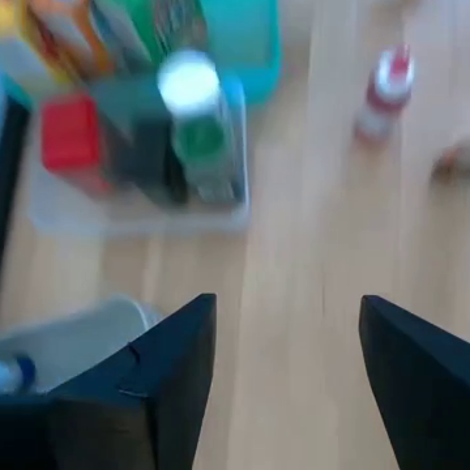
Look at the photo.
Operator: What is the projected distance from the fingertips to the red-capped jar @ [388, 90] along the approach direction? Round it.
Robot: ~24cm
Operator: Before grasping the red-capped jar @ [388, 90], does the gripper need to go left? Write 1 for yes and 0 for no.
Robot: 0
